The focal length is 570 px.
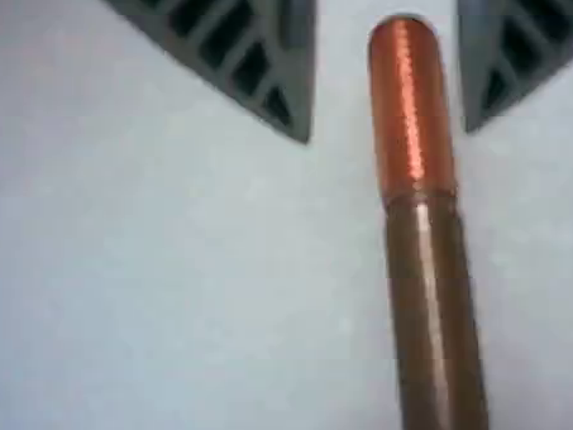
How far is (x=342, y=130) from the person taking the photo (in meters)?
0.162

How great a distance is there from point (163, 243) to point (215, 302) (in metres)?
0.025

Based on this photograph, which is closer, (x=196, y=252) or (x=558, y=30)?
(x=558, y=30)

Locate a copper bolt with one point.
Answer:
(424, 277)

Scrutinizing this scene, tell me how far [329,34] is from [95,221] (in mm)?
86

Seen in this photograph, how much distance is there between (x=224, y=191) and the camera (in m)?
0.166

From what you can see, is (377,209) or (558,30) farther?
(377,209)

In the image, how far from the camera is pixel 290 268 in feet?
0.572

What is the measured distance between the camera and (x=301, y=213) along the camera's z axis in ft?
0.554

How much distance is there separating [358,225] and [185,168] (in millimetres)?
54

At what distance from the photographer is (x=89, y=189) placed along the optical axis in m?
0.166

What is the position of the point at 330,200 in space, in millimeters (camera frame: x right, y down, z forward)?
(13, -4, 168)

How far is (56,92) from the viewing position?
0.514 feet

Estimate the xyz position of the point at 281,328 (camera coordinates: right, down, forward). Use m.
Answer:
(-0.002, 0.036, 0.181)

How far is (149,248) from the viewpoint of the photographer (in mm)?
171

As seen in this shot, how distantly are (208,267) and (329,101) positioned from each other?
0.061m

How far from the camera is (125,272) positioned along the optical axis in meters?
0.174
